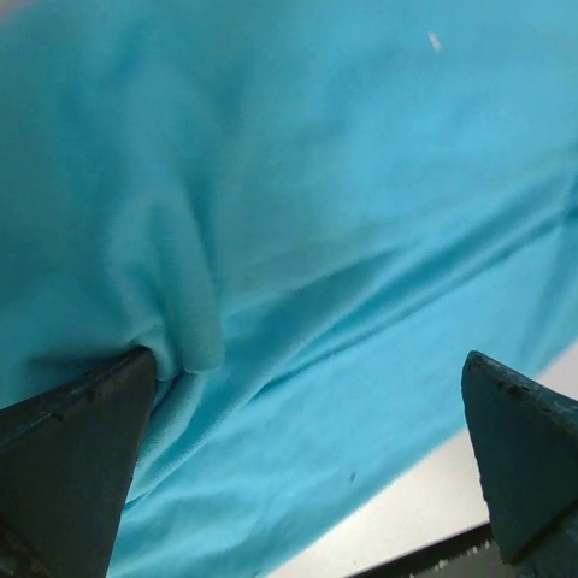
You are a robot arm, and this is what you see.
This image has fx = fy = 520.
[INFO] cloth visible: yes
